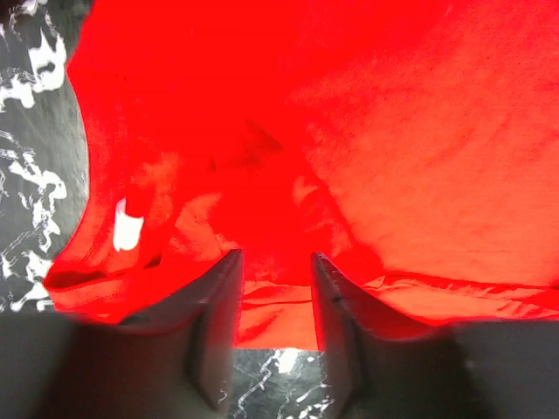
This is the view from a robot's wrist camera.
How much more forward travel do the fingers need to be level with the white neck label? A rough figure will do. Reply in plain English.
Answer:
In the pointing direction, the distance still to close between the jaws and the white neck label is 4 centimetres.
